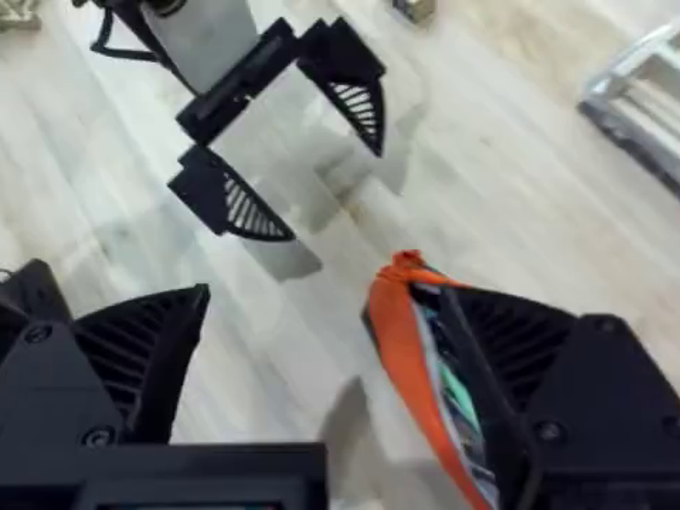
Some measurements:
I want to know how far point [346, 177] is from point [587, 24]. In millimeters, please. 278
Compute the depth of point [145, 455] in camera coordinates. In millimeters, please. 98
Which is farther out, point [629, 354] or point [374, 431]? point [374, 431]
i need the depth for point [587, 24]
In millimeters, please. 512
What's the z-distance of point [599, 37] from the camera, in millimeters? 506
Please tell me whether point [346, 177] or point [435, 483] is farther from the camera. point [346, 177]
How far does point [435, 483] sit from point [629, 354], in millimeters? 324
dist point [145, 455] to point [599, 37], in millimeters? 557
